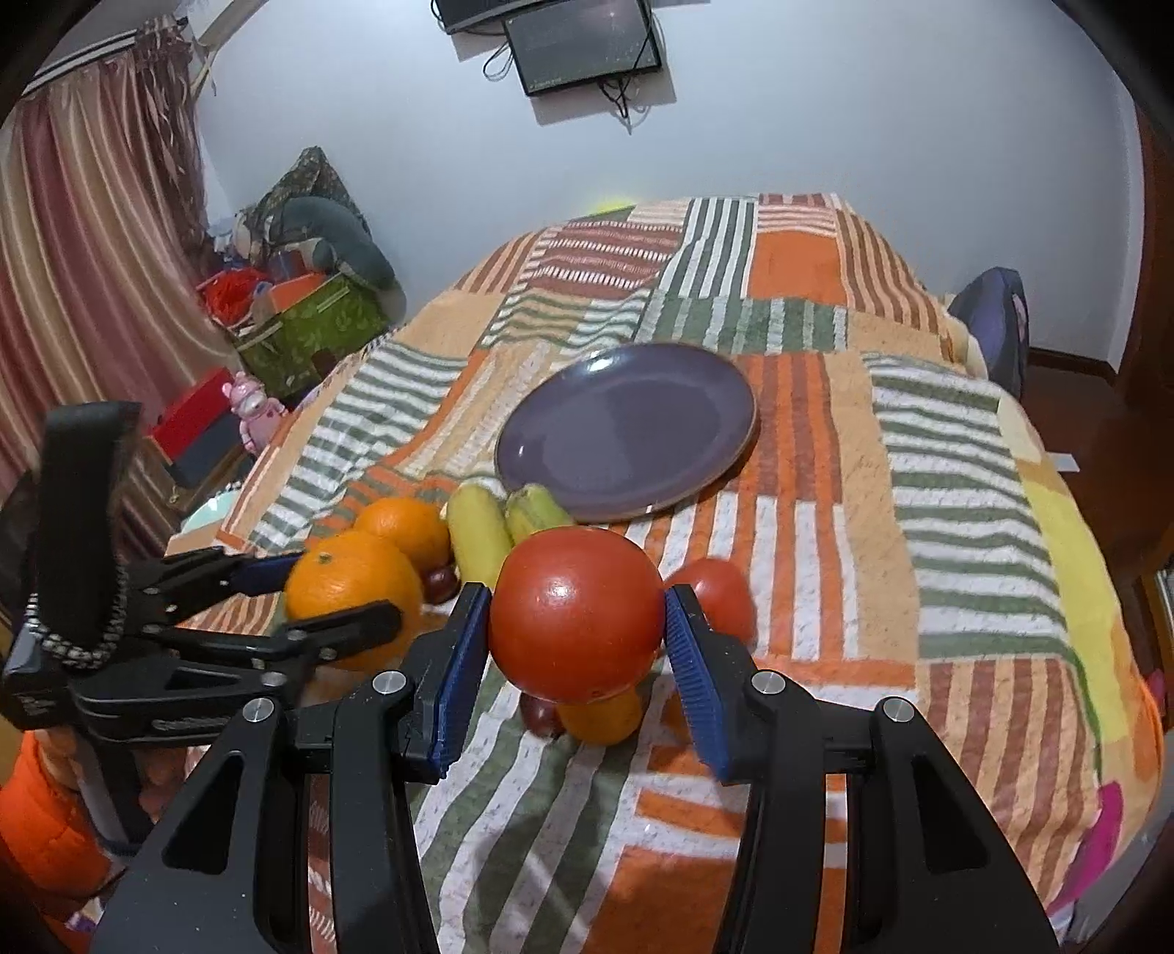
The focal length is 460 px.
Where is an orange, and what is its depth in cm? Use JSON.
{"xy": [413, 525], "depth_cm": 25.1}
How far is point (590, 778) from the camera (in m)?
0.149
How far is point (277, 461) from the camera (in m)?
0.411
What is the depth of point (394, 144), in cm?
111.3
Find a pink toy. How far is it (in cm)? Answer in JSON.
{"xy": [258, 412], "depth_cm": 84.3}
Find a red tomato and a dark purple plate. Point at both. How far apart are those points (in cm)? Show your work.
Red tomato: pixel (577, 610), depth ≈ 9.9 cm
Dark purple plate: pixel (629, 428), depth ≈ 32.8 cm
Difference in the image plane ≈ 8.0 cm
Depth difference = 32.8 - 9.9 = 22.9 cm
Total distance = √(difference in the image plane² + depth difference²) = √(8.0² + 22.9²) = 24.3 cm
